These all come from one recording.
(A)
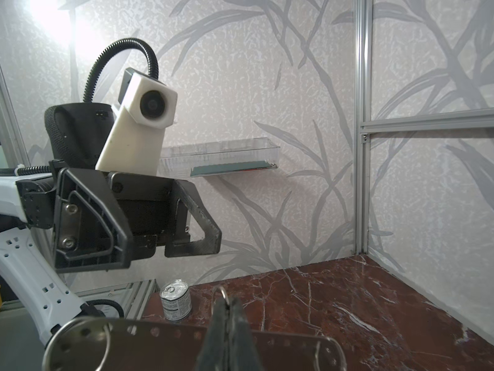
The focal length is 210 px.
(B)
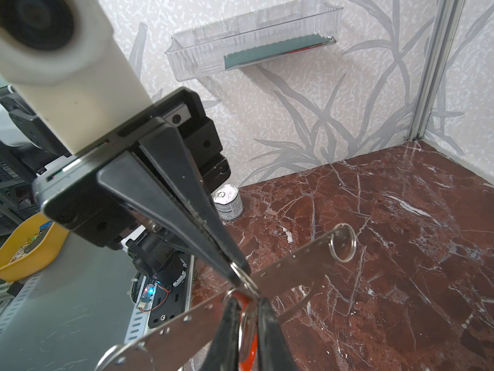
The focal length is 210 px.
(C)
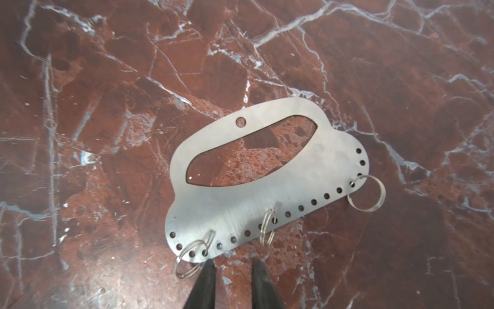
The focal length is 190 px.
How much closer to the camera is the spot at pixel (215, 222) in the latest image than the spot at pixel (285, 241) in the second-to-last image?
36.3 cm.
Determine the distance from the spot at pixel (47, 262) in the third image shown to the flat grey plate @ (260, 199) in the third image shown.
14.7 cm.
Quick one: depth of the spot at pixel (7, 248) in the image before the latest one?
64.6 cm.
